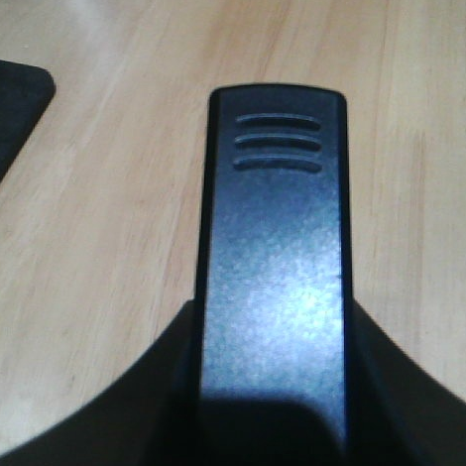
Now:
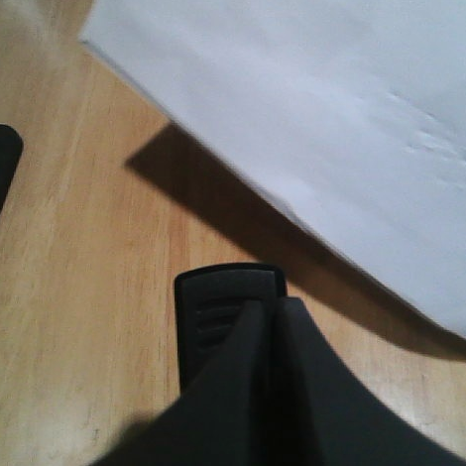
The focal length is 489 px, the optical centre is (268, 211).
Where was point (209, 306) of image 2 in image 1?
moved
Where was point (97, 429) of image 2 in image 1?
[74, 375]
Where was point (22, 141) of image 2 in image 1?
[55, 87]
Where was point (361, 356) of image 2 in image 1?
hidden
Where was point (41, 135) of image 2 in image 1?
[74, 85]
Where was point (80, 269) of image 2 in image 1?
[88, 217]
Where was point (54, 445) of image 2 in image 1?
[27, 383]
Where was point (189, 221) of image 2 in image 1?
hidden
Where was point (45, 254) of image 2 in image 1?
[56, 197]
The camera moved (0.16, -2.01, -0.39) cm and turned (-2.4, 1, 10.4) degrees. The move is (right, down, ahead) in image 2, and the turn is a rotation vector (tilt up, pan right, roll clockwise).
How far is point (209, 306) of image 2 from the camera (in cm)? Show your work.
In image 1: it moved, so can't triangulate
Estimated depth ≈ 14.1 cm
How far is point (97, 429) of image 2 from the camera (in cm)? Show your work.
In image 1: (74, 375)
Lens distortion: small
Corrected for the turn = (74, 375) rotated by (2.4, -1, -10.4) degrees = (98, 386)
Shift in y = 386 - 429 = -43 px
Pixels from centre = 386 - 211 = 175 px
Depth = (focal length * move down - pixels from centre * move ahead) / shift = (489 * (-2.01) - 175 * (-0.39)) / (-43) = (-982.89 - (-68.25)) / (-43) = -914.64 / (-43) = 21.3 cm
